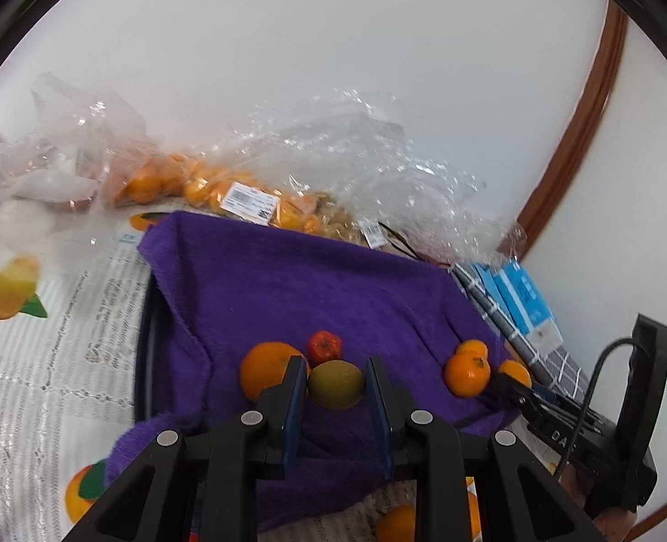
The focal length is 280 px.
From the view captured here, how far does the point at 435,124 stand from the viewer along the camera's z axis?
0.408m

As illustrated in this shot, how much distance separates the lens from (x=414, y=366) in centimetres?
22.8

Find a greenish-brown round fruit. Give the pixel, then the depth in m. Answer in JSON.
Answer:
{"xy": [336, 387], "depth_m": 0.113}

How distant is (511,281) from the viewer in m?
0.410

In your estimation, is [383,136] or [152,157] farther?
[383,136]

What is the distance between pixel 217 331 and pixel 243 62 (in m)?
0.329

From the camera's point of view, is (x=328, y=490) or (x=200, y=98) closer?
(x=328, y=490)

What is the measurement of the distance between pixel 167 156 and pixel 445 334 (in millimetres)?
388

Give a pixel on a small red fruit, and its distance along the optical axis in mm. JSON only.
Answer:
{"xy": [324, 346], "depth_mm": 179}

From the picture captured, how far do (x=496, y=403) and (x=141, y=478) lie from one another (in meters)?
0.290

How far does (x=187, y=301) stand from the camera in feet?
0.545

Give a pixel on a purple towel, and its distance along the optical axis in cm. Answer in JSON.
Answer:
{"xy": [322, 286], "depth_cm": 26.3}

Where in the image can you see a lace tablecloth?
(44, 364)

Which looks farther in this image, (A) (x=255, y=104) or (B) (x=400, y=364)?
(A) (x=255, y=104)

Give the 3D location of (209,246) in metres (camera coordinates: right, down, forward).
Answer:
(-0.100, -0.021, 0.211)

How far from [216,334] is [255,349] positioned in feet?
0.129

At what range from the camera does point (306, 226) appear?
1.050 feet

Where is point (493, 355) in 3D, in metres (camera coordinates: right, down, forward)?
(0.174, 0.089, 0.259)

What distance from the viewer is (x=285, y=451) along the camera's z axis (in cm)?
6.5

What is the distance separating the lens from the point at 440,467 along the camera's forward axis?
0.168 ft

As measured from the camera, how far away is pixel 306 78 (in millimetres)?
314
